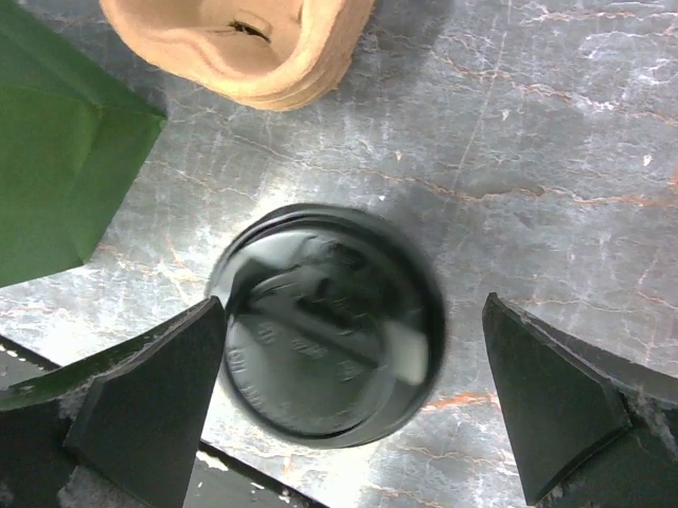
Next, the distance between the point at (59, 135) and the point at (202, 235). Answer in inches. Approximately 3.7 in.
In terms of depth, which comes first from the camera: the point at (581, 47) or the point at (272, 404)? The point at (272, 404), it seems.
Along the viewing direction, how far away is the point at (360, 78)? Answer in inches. That's 9.6 in.
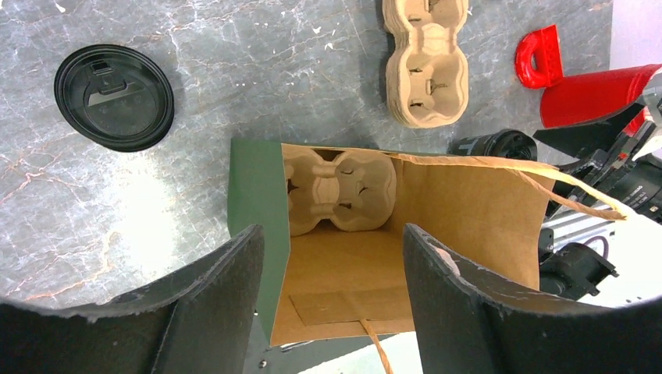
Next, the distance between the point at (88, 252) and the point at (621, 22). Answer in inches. Approximately 37.8 in.
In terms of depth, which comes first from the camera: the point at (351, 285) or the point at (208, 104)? The point at (351, 285), it seems.
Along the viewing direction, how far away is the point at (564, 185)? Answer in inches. That's 14.3 in.
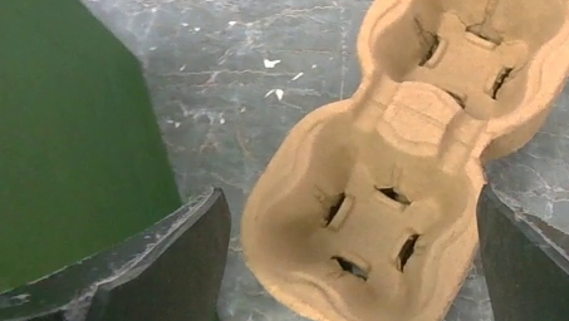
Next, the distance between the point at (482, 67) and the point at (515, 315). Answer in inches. Approximately 8.8 in.
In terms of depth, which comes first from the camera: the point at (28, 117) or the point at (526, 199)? The point at (28, 117), it seems.
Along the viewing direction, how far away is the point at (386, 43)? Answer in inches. That's 11.3 in.
